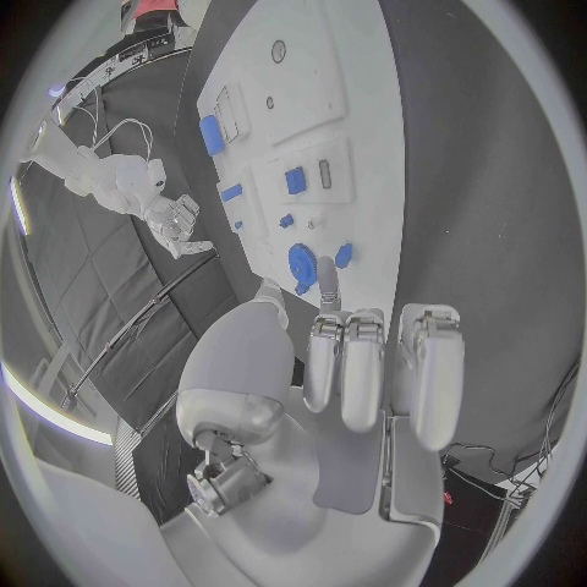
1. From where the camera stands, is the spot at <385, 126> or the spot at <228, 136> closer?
the spot at <385, 126>
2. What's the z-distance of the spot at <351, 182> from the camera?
14.2 centimeters
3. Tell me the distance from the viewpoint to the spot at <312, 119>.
12.6 centimeters
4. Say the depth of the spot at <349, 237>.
18.1 centimeters
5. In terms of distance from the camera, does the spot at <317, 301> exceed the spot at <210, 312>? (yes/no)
no
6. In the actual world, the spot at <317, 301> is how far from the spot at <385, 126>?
23.2 centimeters
